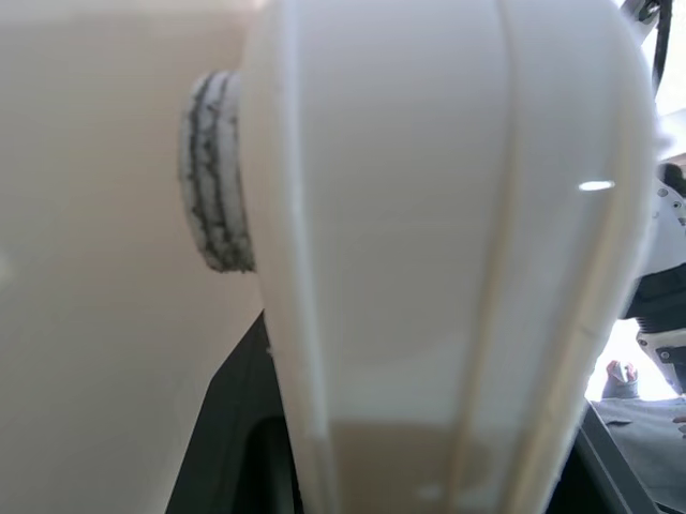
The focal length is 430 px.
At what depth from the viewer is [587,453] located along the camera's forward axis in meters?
0.06

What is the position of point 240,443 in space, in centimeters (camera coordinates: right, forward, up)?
(-1.4, 5.8, -2.6)

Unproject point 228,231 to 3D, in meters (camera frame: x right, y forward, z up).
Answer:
(-0.016, 0.058, 0.004)

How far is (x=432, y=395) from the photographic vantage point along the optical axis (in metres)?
0.06

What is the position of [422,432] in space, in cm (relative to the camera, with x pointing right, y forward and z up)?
(1.1, 5.8, -2.4)

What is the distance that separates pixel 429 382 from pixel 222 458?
1.17 inches

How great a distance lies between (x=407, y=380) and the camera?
56mm

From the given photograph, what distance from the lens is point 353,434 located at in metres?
0.06

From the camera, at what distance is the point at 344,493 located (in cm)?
6.0

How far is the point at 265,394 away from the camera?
0.207 ft

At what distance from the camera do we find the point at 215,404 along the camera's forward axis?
2.48 inches

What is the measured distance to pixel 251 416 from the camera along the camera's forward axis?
0.06 meters

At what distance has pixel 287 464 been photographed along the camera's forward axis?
0.06 meters
